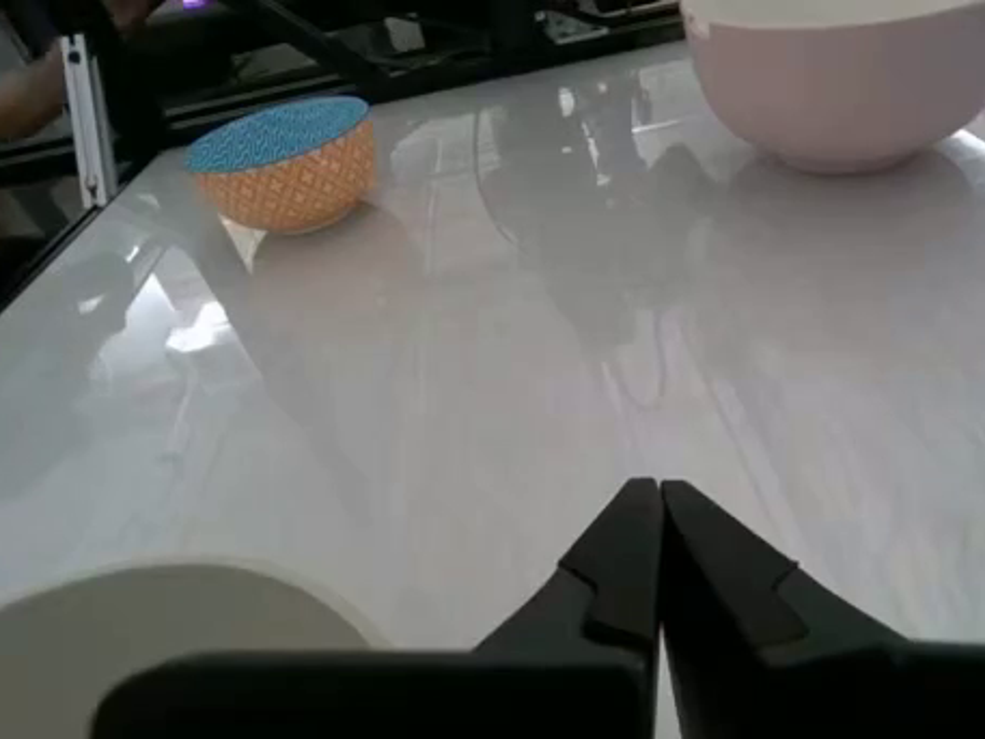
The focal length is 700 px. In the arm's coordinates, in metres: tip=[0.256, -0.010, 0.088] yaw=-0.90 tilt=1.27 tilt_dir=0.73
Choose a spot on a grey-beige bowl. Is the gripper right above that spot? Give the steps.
Grey-beige bowl: pixel (128, 615)
Going straight down, the gripper lands: below the image
Offset right in the image ~ -0.132 m
Offset up in the image ~ 0.025 m
Image right, in the arm's axes = (cos(yaw), sin(yaw)) = (cos(-0.90), sin(-0.90)) = (0.622, -0.783)
Image up, in the arm's axes = (-sin(yaw), cos(yaw)) = (0.783, 0.622)
Move = offset right * image right + offset up * image up = -0.132 * (0.622, -0.783) + 0.025 * (0.783, 0.622) = (-0.063, 0.119) m
Goal = tip + move = (0.256, -0.010) + (-0.063, 0.119) = (0.193, 0.109) m
Length of the move = sqrt((-0.063)**2 + 0.119**2) = 0.135 m
Lined up (within 0.02 m)? 0.135 >= 0.02, so no
